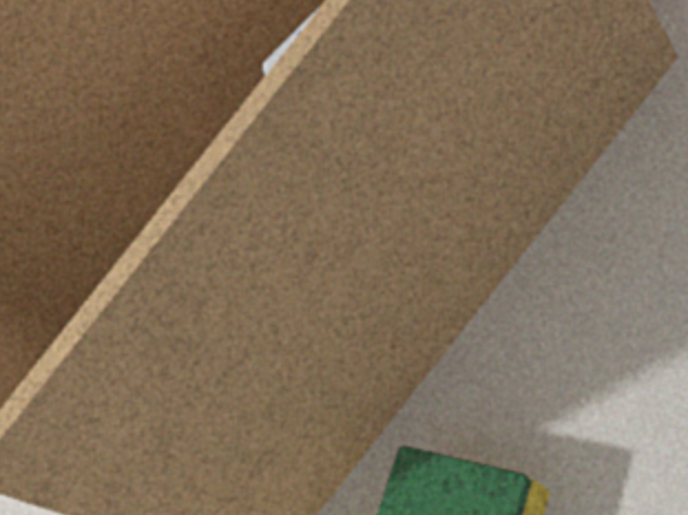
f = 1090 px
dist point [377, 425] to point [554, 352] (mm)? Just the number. 85
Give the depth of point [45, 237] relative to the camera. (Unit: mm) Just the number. 563
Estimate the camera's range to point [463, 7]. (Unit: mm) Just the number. 393
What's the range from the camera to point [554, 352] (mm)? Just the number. 458
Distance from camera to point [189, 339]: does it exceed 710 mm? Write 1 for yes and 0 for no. 0
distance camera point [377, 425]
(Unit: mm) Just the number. 482
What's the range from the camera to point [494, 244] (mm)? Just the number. 471
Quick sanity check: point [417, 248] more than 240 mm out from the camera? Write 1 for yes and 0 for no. 1
